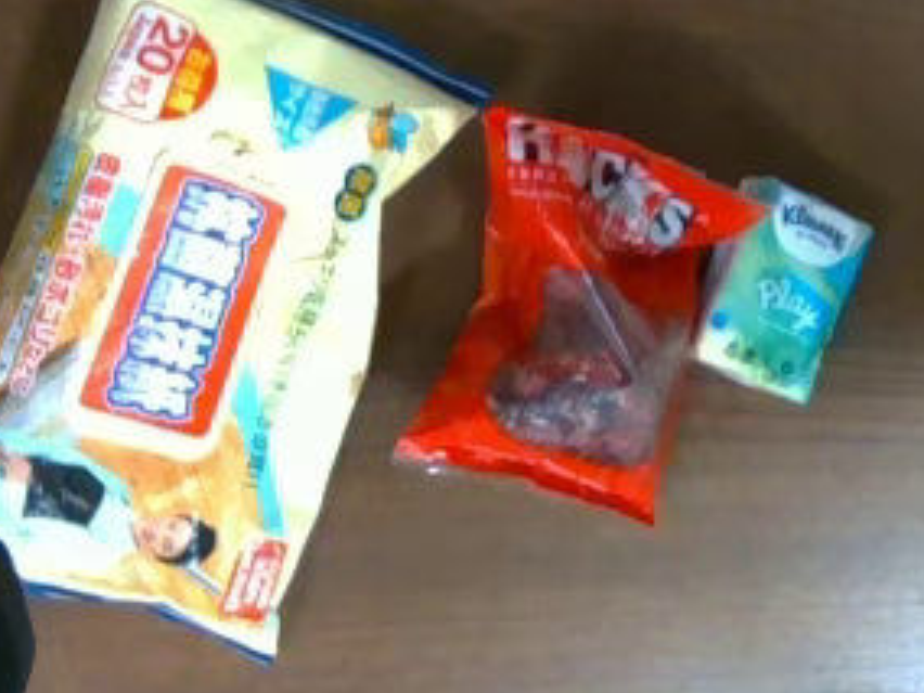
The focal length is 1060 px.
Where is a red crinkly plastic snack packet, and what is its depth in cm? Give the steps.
Location: (544, 411)
Edge pixels: (540, 483), (631, 143)
Apparent size = √((631 - 540)² + (483 - 143)²) = 352 px
Real size ≈ 12.3 cm
Depth = focal length · real size / apparent size = 1060 · 12.3 / 352 = 37.0 cm
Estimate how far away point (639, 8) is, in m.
0.423
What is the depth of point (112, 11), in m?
0.346
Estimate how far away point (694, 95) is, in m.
0.428
